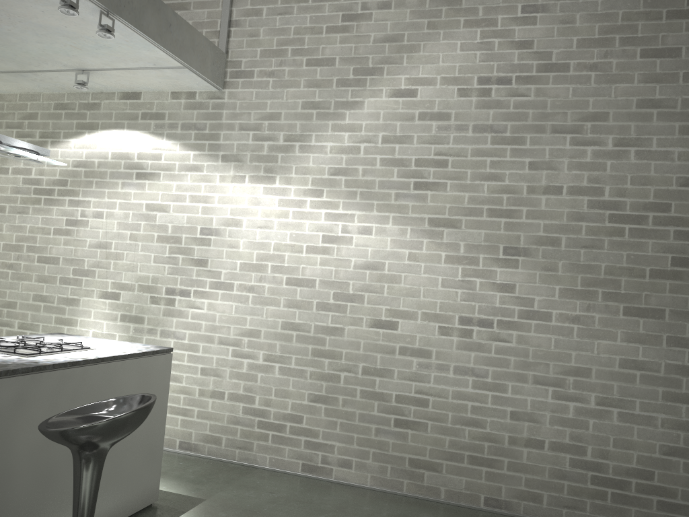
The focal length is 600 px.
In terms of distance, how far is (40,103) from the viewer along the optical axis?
551cm

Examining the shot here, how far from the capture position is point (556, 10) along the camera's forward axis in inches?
167

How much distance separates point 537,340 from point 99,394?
280cm

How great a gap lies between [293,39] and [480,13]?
1475 millimetres

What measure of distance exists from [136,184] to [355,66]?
2.12 meters

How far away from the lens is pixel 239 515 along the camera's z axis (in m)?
3.68

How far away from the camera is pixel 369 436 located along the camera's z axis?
14.5ft

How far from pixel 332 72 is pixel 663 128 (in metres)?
2.41

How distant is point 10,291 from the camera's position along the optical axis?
17.9 ft

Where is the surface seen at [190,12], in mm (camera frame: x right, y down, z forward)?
(-1316, -2105, 5109)

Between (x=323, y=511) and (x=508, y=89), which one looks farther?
(x=508, y=89)

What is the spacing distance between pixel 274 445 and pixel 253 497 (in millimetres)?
631

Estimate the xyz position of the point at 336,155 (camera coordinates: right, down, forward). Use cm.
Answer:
(-6, -80, 464)

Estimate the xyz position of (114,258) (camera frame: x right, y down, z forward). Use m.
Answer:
(-1.99, 0.00, 5.16)

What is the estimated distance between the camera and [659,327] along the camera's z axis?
12.8 feet

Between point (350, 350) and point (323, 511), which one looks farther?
point (350, 350)

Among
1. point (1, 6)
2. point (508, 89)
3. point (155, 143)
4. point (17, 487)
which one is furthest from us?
point (155, 143)

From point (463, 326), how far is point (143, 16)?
119 inches

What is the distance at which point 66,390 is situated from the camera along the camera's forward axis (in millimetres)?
2928

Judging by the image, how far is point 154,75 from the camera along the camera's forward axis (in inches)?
187

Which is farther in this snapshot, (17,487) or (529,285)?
(529,285)

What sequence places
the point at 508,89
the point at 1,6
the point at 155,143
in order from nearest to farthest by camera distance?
the point at 1,6 → the point at 508,89 → the point at 155,143

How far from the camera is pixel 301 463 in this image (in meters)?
4.55
